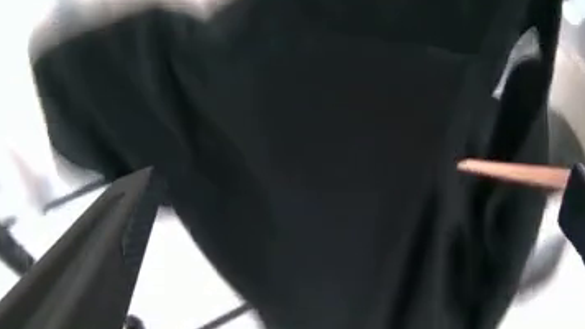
Depth order question: does point <33, 188> come after point <168, 313> going away from the camera?
a) No
b) Yes
b)

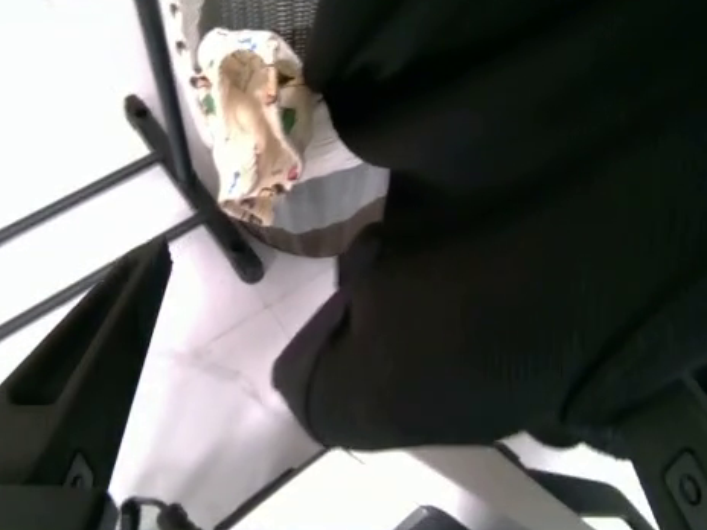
Depth order question: does point <61, 75> come after point <200, 485> going away from the camera?
a) No
b) Yes
b)

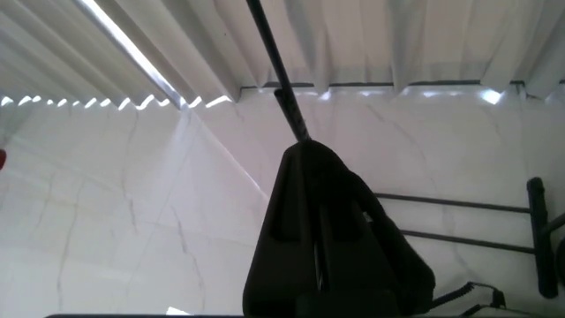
Depth order question: does point <352, 140> come after point <25, 162> going away from the camera?
a) No
b) Yes
a)

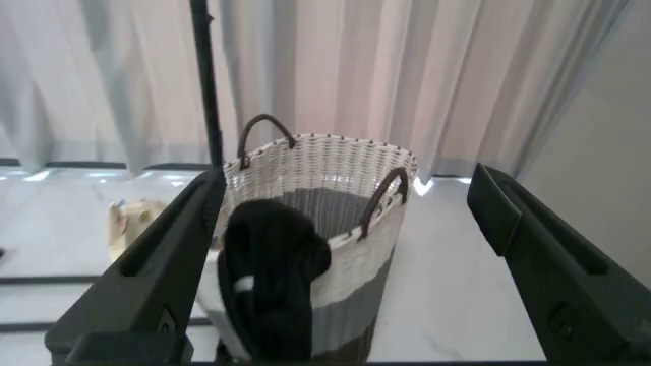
Depth order question: does point <605, 148> come after point <83, 166> going away from the camera?
a) Yes
b) No
b)

